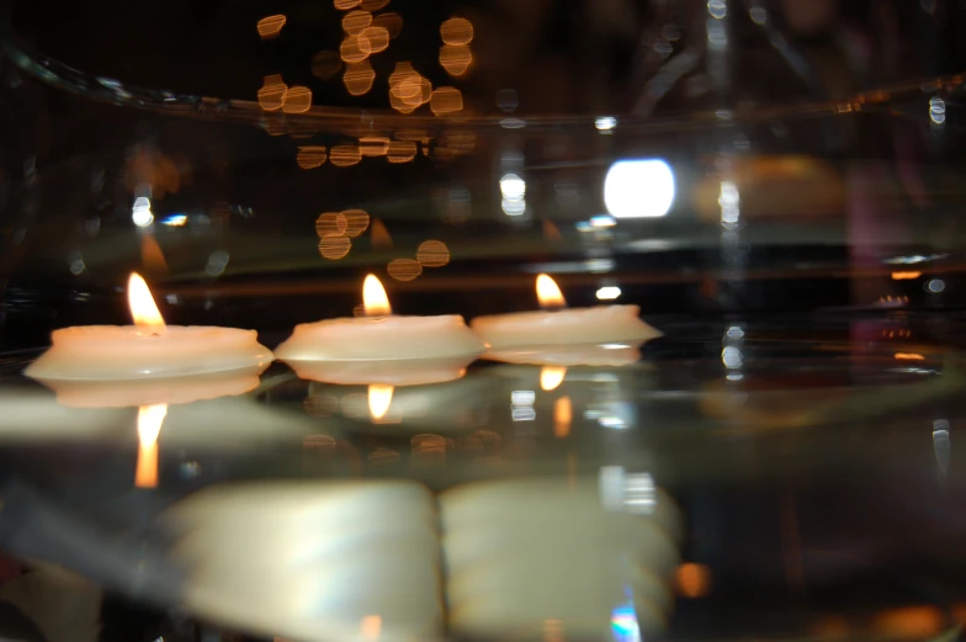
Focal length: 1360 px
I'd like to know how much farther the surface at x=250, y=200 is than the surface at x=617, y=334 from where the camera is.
76 mm
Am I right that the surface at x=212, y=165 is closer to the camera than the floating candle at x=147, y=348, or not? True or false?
False
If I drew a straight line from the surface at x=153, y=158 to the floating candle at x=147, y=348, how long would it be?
126 mm
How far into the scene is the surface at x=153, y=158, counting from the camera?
361 mm
